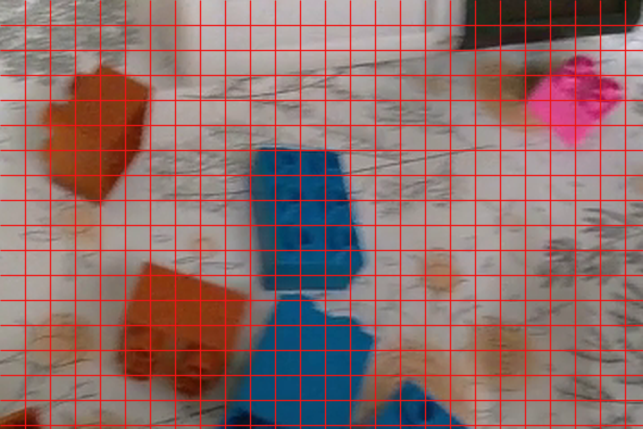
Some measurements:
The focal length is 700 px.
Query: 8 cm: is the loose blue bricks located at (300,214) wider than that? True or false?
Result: false
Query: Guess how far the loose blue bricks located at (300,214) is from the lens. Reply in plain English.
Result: In this image, the depth of the loose blue bricks located at (300,214) is roughly 23.6 cm.
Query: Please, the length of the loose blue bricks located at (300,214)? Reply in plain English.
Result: Judging from the image, the loose blue bricks located at (300,214) is about 4.9 cm long.
